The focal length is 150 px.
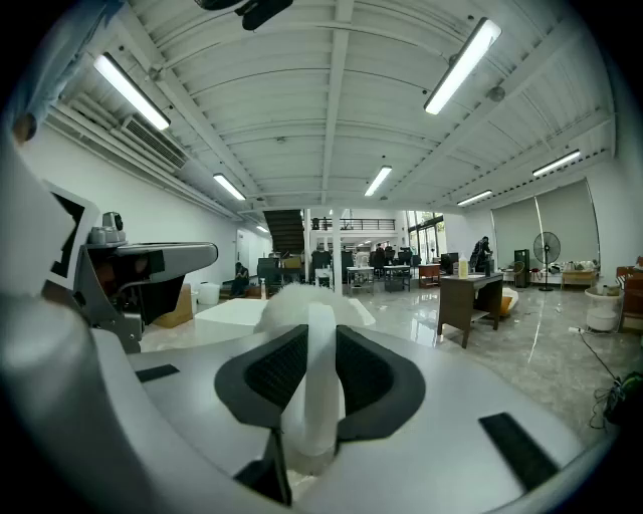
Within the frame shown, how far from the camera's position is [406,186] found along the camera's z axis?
319.1 cm

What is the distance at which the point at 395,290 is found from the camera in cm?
450.9

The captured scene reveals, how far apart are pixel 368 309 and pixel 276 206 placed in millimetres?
3855

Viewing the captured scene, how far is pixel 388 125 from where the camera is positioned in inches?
68.53

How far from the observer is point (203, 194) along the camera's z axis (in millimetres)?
3392

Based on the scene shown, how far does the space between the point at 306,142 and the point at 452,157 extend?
2763mm

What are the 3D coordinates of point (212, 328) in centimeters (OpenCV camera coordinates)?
(-92.2, 63.1, 100.8)

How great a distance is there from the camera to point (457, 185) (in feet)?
10.39

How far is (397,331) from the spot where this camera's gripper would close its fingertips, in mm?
2307

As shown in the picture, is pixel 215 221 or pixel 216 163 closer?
pixel 216 163

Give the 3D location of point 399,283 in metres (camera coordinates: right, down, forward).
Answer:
(2.444, 1.036, 4.665)

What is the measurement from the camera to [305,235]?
185.54 inches

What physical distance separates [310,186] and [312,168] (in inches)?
32.03

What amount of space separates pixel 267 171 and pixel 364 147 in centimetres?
198.2

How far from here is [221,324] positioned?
1.00 meters

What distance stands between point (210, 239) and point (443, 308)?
5.66m

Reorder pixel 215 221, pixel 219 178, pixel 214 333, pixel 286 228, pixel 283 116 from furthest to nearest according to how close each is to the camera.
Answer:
pixel 286 228 → pixel 215 221 → pixel 219 178 → pixel 283 116 → pixel 214 333

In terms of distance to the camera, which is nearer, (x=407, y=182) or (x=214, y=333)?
(x=214, y=333)

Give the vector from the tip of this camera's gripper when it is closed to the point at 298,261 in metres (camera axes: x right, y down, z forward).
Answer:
(-0.757, 0.224, 4.336)

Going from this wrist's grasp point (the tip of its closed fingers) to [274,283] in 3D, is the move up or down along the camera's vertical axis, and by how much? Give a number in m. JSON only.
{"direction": "down", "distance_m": 0.869}

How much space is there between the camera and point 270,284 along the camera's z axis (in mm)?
4243

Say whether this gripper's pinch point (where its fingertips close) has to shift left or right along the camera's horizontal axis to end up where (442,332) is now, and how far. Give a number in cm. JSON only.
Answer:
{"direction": "right", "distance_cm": 158.7}

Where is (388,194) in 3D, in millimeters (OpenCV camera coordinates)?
(1835, -1677, 4078)

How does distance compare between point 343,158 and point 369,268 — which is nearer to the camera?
point 343,158

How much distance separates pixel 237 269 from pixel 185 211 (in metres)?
2.19

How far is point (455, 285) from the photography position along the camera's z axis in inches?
54.91

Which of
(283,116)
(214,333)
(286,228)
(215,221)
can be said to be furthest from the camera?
(286,228)
